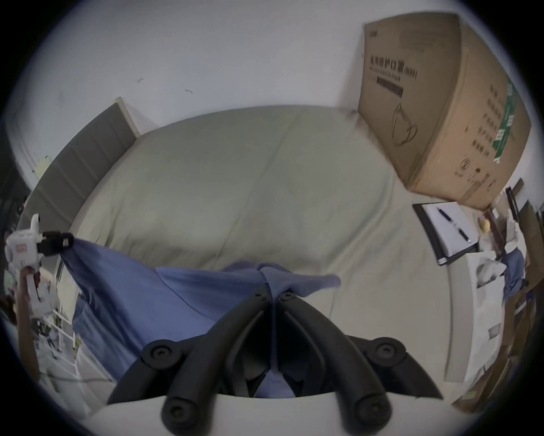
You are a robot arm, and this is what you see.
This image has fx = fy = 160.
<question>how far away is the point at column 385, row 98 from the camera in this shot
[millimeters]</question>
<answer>Close to 369 mm.</answer>
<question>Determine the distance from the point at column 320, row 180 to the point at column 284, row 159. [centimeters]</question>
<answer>Just about 12.0 cm.</answer>
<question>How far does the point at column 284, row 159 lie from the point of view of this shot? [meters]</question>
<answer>I'd estimate 0.416 m.</answer>
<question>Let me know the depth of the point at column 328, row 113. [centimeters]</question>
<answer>Looks like 60.9 cm.</answer>
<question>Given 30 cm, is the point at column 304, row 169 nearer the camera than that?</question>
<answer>No.</answer>
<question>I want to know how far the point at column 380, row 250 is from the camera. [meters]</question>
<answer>Approximately 0.255 m.</answer>
